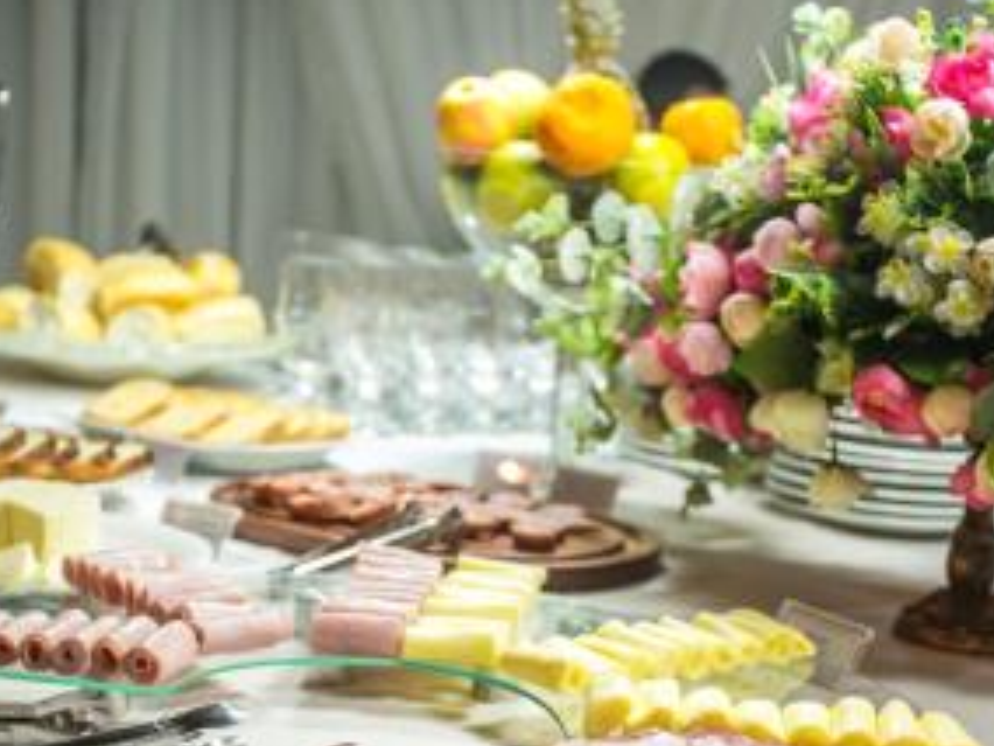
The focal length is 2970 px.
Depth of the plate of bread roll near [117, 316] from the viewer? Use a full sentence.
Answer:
The plate of bread roll near [117, 316] lies at roughly 8.9 ft from the camera.
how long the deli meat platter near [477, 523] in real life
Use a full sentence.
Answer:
Taking its longest dimension, the deli meat platter near [477, 523] measures about 1.0 ft.
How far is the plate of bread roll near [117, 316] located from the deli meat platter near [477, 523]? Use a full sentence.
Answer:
In the real scene, the plate of bread roll near [117, 316] and the deli meat platter near [477, 523] are separated by 2.6 ft, point to point.
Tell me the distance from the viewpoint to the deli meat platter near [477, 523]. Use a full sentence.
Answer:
Relative to the camera, the deli meat platter near [477, 523] sits at a depth of 6.6 ft.
